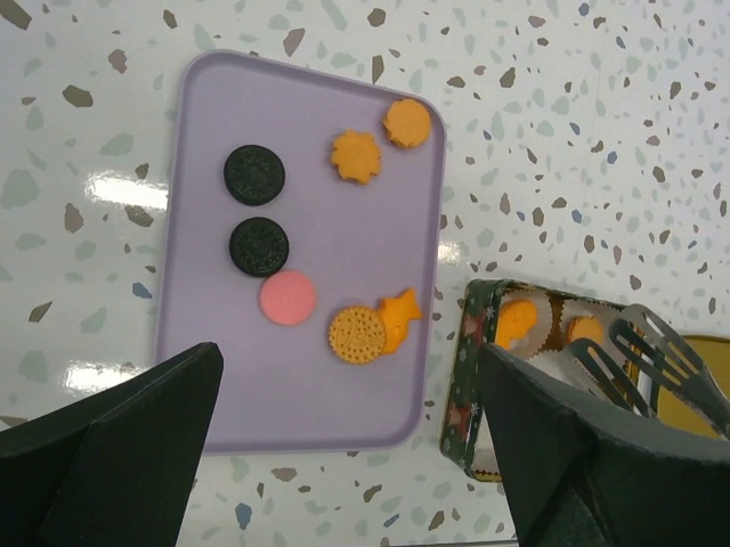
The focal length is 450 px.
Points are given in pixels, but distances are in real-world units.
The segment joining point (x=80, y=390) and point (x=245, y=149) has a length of 0.211 m.
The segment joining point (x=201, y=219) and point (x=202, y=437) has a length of 0.241 m.
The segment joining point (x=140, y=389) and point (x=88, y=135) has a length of 0.293 m.
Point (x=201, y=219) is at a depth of 0.337 m.
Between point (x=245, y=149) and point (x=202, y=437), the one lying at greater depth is point (x=245, y=149).
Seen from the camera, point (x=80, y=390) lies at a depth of 0.314 m.
